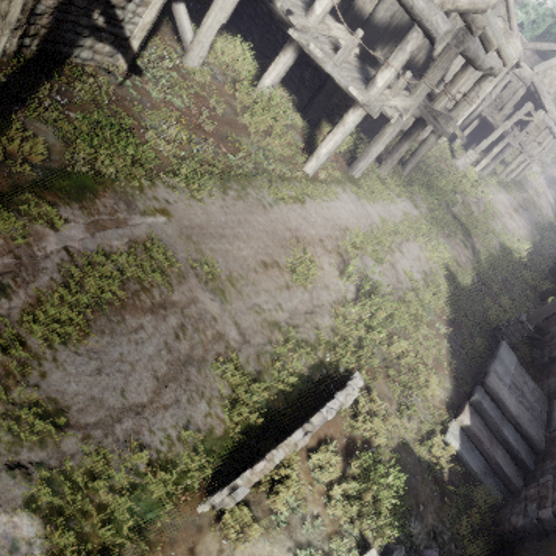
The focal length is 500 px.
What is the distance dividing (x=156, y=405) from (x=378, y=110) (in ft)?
30.3

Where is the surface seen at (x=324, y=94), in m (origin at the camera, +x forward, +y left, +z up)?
(15.65, -1.51, 5.46)

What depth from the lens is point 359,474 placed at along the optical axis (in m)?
8.48

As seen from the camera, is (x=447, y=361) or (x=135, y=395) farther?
(x=447, y=361)

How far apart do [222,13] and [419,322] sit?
8721mm

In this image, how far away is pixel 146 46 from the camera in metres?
12.6

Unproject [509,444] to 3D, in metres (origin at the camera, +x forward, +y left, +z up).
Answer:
(11.21, -5.68, -4.07)

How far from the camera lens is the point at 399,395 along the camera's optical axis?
34.5ft

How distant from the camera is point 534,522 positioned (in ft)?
29.1

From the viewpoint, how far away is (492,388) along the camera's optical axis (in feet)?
38.7

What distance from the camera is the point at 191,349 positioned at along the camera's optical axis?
779 cm

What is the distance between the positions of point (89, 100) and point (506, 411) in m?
11.4

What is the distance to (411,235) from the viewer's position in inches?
619

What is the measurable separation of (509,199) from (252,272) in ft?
96.1

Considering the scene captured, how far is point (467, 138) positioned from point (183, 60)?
25.4 metres

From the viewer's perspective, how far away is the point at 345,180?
15.1 metres

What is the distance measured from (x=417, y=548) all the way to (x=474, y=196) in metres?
20.3

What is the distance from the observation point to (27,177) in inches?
327

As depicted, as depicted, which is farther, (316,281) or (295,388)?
(316,281)

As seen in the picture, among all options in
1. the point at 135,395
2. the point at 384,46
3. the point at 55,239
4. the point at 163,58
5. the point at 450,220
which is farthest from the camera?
the point at 450,220

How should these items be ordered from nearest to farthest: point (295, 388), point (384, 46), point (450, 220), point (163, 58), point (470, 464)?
1. point (295, 388)
2. point (470, 464)
3. point (163, 58)
4. point (384, 46)
5. point (450, 220)

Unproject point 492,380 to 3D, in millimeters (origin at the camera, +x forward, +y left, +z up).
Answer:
(11975, -5526, -2627)

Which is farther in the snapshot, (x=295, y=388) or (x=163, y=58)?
(x=163, y=58)
